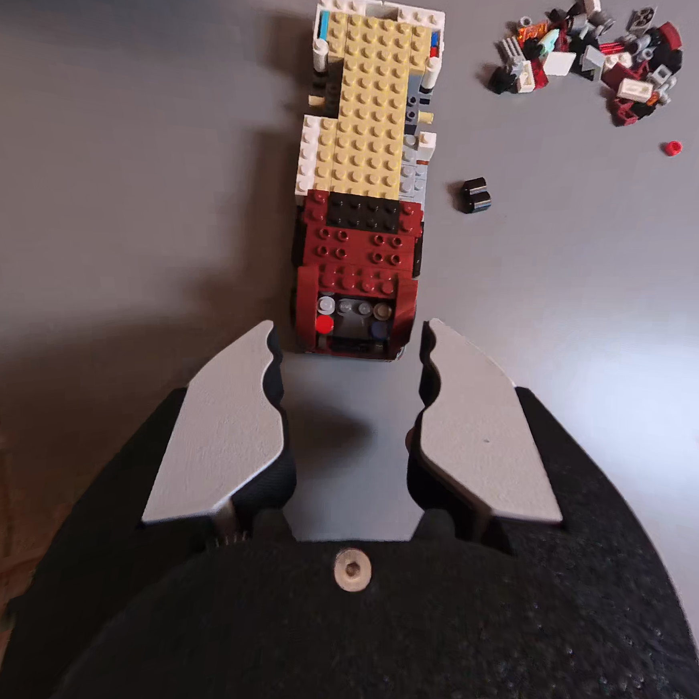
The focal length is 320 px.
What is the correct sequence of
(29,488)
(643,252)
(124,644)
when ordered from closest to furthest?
(124,644) < (29,488) < (643,252)

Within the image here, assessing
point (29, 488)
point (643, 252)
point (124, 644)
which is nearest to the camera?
point (124, 644)

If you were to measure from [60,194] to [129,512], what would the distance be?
6.98 inches

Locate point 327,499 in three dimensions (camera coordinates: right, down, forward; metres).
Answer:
(-0.010, 0.073, 0.159)

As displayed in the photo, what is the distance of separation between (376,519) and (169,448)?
0.118 meters

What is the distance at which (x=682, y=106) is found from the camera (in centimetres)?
18.6

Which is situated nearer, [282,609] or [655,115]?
[282,609]

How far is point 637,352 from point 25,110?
34.2cm

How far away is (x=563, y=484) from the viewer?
66mm

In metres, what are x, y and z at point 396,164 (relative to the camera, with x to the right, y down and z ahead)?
(0.022, -0.087, 0.151)

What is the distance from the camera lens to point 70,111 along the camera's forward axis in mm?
164

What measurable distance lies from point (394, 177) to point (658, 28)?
0.641ft

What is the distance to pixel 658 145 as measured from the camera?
0.601 ft

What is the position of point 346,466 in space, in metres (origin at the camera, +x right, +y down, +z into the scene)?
(-0.001, 0.057, 0.160)

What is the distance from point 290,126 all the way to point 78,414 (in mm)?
178

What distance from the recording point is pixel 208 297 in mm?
162

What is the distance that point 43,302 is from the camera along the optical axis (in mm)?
156

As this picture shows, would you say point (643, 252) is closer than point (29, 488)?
No

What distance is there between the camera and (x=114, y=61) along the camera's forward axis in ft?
0.548

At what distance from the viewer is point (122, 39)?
0.168 meters

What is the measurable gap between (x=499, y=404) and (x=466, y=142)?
160mm

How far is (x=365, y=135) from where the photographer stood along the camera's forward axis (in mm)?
153

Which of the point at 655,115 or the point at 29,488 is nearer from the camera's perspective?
the point at 29,488
